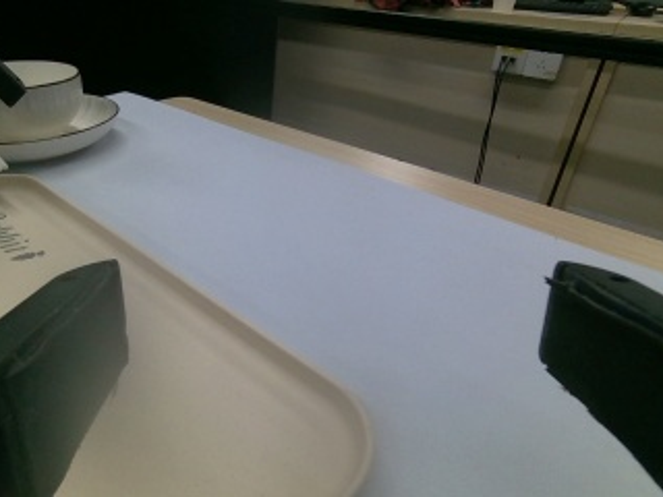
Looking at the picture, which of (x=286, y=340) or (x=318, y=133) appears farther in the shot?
(x=318, y=133)

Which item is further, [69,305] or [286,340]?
[286,340]

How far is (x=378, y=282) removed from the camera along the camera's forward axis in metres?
0.293

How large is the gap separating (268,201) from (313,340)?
16.5 cm

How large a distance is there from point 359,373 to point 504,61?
1.372 m

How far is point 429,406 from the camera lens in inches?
8.49

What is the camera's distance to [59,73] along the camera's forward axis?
17.38 inches

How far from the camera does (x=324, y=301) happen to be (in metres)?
0.274

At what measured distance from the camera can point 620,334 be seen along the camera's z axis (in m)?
0.072

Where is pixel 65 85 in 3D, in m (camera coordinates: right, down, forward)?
(-0.249, -0.152, 0.398)

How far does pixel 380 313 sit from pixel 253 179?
0.201 m

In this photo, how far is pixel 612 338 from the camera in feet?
0.239

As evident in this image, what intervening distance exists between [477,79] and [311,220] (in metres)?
1.285

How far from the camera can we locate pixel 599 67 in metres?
1.272

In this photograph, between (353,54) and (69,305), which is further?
(353,54)

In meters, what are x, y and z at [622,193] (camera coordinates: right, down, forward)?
(0.835, -0.158, 1.371)

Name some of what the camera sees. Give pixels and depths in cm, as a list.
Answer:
- tray [164, 363]: 21.6 cm

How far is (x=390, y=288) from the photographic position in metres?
0.289
